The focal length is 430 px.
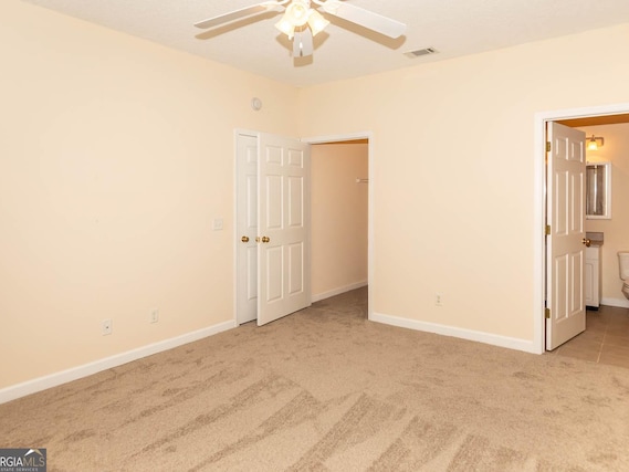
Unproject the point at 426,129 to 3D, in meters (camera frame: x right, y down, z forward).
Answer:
(1.13, -1.07, 4.31)

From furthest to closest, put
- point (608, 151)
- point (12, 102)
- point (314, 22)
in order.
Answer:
point (608, 151) → point (12, 102) → point (314, 22)

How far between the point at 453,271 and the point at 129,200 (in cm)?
305

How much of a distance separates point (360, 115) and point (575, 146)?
218 cm

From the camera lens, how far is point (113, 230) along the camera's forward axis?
11.7 feet

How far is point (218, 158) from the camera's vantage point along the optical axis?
4373mm

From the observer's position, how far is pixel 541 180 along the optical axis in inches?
145

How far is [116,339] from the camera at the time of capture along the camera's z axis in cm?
362

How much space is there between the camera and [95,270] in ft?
11.4

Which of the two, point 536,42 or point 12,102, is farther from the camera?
point 536,42

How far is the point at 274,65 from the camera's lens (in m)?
4.37

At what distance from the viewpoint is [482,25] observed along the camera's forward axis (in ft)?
10.8

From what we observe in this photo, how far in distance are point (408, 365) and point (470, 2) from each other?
2742 millimetres

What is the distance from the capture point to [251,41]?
372cm

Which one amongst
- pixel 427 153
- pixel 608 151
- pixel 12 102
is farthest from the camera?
pixel 608 151

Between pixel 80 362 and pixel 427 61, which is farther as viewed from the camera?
pixel 427 61

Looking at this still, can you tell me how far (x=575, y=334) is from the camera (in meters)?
4.15

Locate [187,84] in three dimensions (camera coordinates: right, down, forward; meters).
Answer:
(-1.18, -1.41, 4.06)

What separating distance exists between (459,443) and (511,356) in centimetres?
159

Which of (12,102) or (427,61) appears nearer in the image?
(12,102)

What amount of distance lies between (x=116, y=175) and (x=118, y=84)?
0.74 meters

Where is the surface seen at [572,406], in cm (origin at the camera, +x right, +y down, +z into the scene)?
(168, 111, 274)

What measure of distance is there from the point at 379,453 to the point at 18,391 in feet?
8.23
